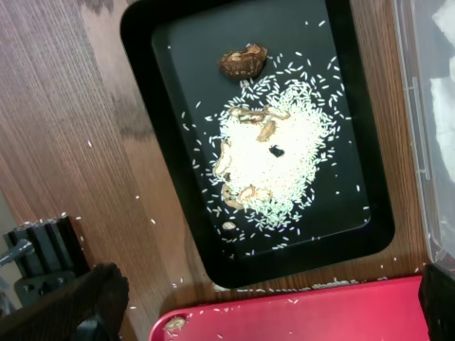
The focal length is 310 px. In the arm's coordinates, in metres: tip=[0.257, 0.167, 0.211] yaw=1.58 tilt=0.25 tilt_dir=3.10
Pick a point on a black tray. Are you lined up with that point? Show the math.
Black tray: pixel (176, 39)
Where the gripper would land: (269, 159)
Gap right in the image ≈ -0.088 m
Gap up in the image ≈ 0.112 m
Image right, in the arm's axes = (cos(yaw), sin(yaw)) = (cos(1.58), sin(1.58)) = (-0.009, 1.000)
Image up, in the arm's axes = (-sin(yaw), cos(yaw)) = (-1.000, -0.009)
Move = gap right · image right + gap up · image up = -0.088 · (-0.009, 1.000) + 0.112 · (-1.000, -0.009) = (-0.111, -0.089) m
Target = tip + move = (0.257, 0.167) + (-0.111, -0.089) = (0.146, 0.078) m
Distance to move = √((-0.111)² + (-0.089)²) = 0.142 m
Lined up (within 0.02 m)? 0.142 ≥ 0.02, so no
